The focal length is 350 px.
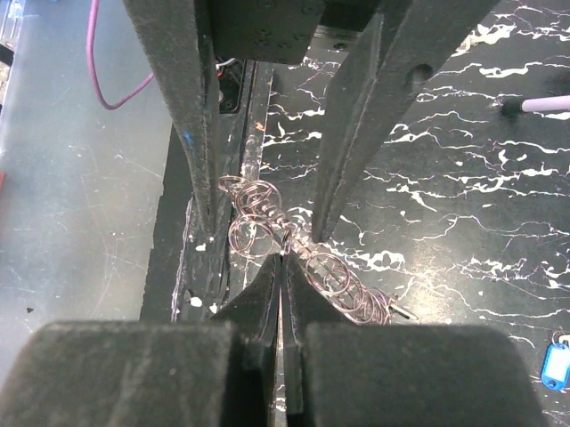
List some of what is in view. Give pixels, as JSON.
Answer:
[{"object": "keyring", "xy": [258, 227]}]

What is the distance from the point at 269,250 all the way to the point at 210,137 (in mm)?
366

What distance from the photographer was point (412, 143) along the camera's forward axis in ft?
1.452

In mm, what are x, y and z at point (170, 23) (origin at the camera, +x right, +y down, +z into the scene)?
(-28, -48, 85)

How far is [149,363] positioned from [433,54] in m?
0.102

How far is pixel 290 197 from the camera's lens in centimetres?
47.4

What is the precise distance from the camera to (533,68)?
0.418 metres

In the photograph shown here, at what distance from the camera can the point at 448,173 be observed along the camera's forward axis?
42.6cm

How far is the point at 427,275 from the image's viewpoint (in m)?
0.415

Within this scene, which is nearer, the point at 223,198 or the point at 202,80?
the point at 202,80

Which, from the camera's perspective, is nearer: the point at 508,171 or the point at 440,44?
the point at 440,44

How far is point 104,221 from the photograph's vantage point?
551 mm

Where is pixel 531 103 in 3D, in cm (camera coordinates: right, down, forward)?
(27.0, -12.5, 38.0)

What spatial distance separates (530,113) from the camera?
1.349 ft

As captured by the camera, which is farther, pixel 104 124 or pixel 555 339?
pixel 104 124

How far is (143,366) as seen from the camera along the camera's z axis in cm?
3.1

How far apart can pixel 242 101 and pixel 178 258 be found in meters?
0.248

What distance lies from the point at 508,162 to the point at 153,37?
1.439ft
